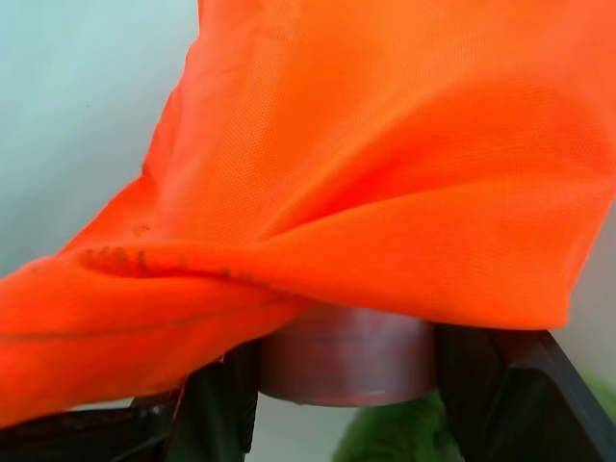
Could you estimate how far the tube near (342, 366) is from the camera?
~6.8 cm
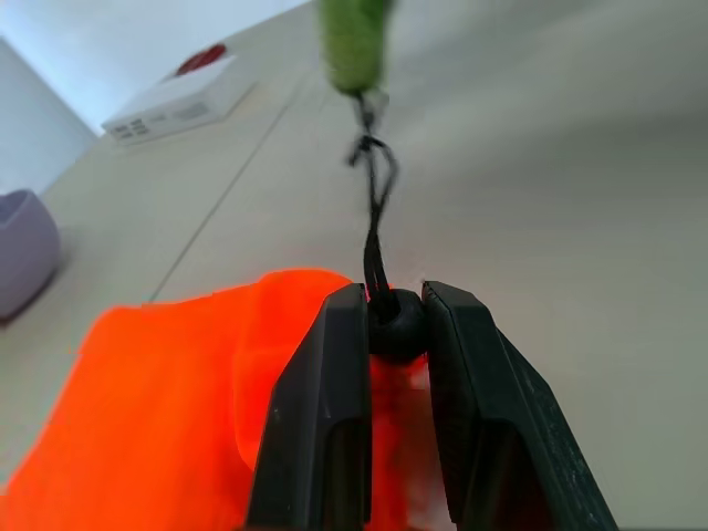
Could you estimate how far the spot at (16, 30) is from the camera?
~77.0 cm
